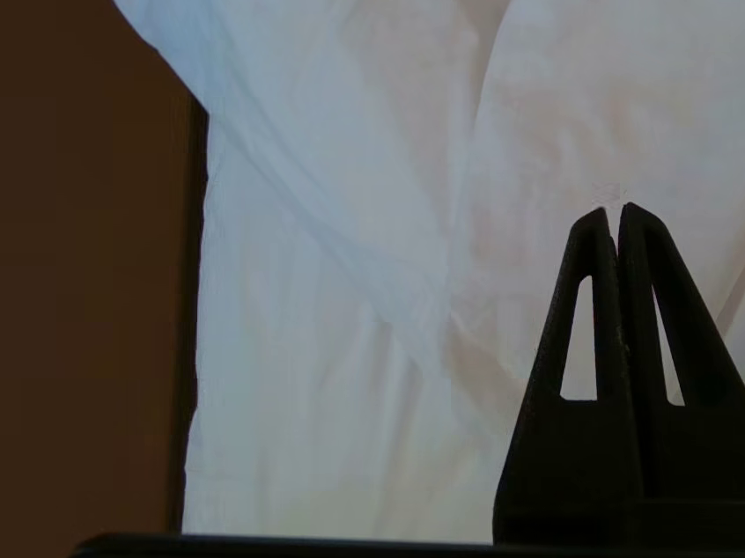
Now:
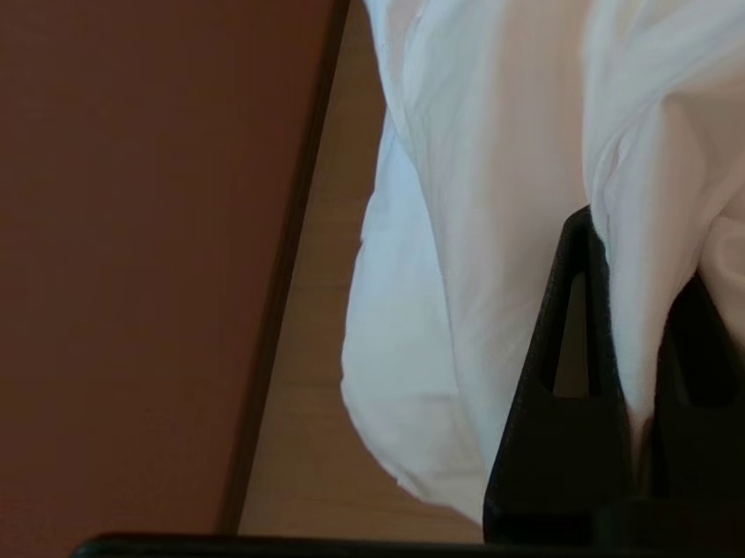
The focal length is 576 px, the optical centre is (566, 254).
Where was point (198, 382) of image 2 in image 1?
[94, 519]
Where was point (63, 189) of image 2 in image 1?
out of view
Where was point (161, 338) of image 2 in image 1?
[38, 487]
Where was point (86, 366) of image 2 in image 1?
out of view
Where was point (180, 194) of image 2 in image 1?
[34, 328]
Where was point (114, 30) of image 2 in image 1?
out of view
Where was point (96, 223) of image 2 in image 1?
out of view
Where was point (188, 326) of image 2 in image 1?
[70, 465]
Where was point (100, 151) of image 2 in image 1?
out of view
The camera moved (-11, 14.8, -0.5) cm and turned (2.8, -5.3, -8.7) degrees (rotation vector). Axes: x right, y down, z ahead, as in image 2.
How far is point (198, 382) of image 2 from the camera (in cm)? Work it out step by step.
Same point in image 1: (94, 519)
Lens distortion: small
Without the rotation = (94, 519) rotated by (-2.8, 5.3, 8.7) degrees = (135, 466)
Parallax in y = 466 - 382 = 84 px
Pixels from centre = 466 - 254 = 212 px
Depth = (focal length × move down - pixels from centre × move ahead) / parallax = (576 × 14.8 - 212 × (-0.5)) / 84 = (8524.8 - (-106)) / 84 = 8630.8 / 84 = 102.7 cm
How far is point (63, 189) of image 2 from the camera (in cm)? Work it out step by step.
Same point in image 1: out of view, so can't triangulate
Depth by eye ≈ 84.6 cm
